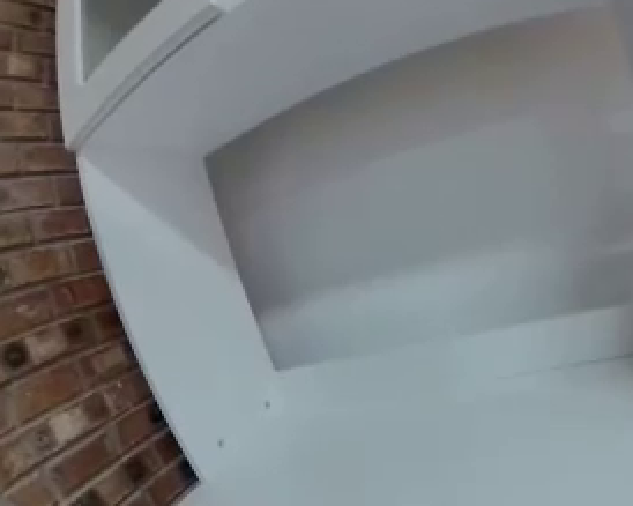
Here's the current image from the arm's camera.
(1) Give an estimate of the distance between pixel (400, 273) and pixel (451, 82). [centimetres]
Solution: approx. 33.8 centimetres
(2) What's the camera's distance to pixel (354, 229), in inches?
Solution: approx. 25.6 inches
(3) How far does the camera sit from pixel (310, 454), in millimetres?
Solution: approx. 432 millimetres
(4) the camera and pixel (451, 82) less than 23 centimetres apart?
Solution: no
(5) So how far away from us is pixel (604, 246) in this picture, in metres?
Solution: approx. 0.436 metres
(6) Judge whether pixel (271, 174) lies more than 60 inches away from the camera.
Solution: no
